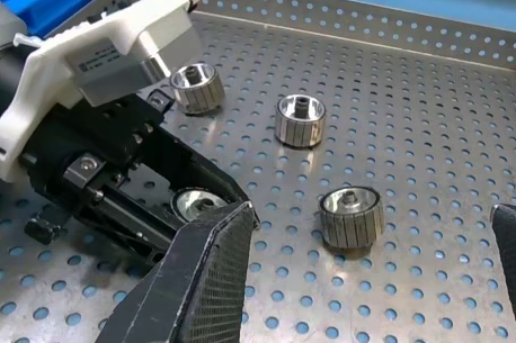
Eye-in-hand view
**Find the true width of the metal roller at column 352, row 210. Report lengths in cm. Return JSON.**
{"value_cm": 3.6}

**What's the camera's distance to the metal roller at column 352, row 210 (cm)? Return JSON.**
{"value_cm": 25.1}

